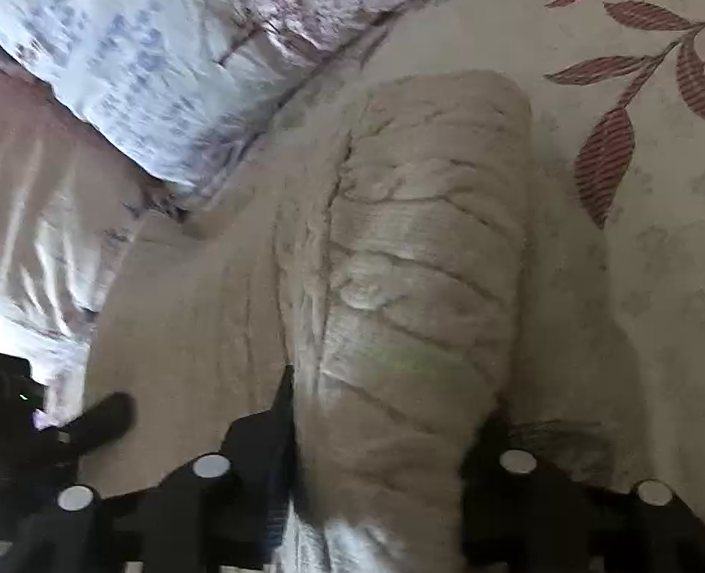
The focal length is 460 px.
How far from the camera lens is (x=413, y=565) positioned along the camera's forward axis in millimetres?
74

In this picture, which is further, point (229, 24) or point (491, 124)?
point (229, 24)

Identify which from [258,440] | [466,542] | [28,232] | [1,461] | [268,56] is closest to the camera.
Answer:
[466,542]

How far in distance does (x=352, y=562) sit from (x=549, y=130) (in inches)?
5.33

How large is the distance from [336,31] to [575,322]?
19.8 cm

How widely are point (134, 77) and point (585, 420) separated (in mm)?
288

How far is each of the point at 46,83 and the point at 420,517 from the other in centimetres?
39.3

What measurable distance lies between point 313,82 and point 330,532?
0.252 m

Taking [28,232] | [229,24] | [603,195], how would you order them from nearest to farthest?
[603,195] → [229,24] → [28,232]

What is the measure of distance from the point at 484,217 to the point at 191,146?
24.9 centimetres

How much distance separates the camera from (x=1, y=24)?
209mm

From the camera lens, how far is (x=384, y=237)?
0.341ft

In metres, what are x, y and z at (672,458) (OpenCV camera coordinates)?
(0.073, 0.041, 0.082)

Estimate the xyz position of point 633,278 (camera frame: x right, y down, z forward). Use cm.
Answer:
(7.2, -0.1, 10.3)

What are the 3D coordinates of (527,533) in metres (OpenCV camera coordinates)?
(0.028, 0.041, 0.063)

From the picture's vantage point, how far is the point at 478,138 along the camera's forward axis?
104 mm

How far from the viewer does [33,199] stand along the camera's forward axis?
1.068ft

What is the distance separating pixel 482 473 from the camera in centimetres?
8.1

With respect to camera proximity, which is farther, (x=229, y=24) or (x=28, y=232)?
(x=28, y=232)

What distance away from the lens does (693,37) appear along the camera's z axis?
0.099 metres

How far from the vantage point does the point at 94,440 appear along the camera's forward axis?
188 mm

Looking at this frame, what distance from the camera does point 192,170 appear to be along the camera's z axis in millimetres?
314

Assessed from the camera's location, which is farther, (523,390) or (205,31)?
(205,31)
